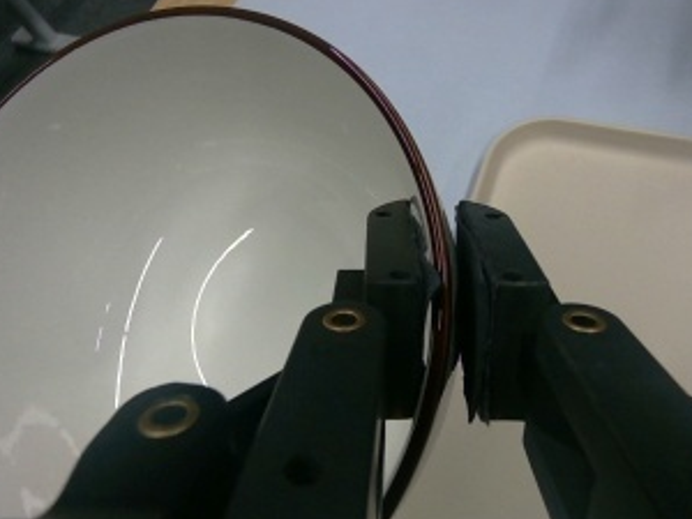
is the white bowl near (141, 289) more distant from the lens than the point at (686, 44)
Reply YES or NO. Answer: NO
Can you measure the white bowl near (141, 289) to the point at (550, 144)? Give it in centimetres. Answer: They're about 21.6 cm apart.
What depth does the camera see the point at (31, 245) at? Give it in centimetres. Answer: Its depth is about 16.2 cm.
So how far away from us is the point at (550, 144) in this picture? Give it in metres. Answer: 0.267 m from the camera.
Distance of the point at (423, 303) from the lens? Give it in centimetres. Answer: Maybe 8.2 cm.
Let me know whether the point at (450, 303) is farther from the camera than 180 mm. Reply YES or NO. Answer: NO
